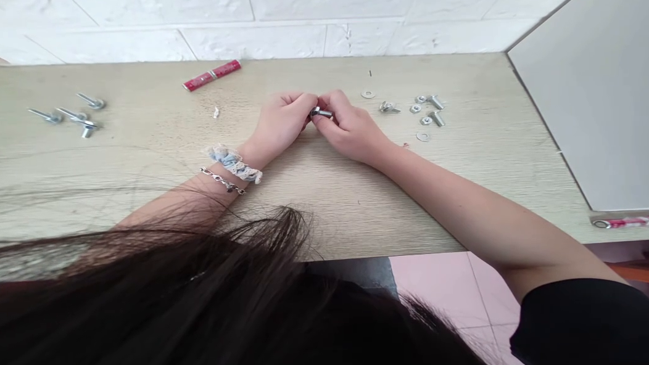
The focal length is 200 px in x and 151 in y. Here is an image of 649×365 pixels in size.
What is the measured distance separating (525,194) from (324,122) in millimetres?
294

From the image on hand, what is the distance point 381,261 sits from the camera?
436 mm

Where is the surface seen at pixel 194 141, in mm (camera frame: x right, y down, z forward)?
(-180, -75, 260)

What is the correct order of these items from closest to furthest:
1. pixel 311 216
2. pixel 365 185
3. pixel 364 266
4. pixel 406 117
pixel 311 216 → pixel 365 185 → pixel 406 117 → pixel 364 266

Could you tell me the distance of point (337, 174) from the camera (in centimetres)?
26.4

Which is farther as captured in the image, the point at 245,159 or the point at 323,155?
the point at 323,155

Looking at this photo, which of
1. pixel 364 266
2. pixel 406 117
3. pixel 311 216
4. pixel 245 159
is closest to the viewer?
pixel 245 159

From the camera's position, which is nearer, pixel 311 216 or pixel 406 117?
pixel 311 216

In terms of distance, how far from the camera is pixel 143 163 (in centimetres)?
24.1

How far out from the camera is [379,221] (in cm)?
24.8

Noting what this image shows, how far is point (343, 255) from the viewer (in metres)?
0.23

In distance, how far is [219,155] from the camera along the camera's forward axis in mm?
187

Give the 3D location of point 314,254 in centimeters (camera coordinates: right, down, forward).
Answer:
(-1.2, 11.2, 22.3)

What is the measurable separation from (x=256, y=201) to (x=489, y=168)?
0.32 metres

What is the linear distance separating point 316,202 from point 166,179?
199mm

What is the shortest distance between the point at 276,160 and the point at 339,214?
12.5 cm

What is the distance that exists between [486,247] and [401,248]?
7.9 cm

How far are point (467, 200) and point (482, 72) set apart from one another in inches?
12.40

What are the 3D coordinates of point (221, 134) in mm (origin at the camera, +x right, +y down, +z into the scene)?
(-145, -88, 267)

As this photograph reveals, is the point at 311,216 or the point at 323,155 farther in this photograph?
the point at 323,155

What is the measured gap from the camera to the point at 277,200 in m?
0.24

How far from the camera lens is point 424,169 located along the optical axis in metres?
0.22

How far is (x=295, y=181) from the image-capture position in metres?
0.25
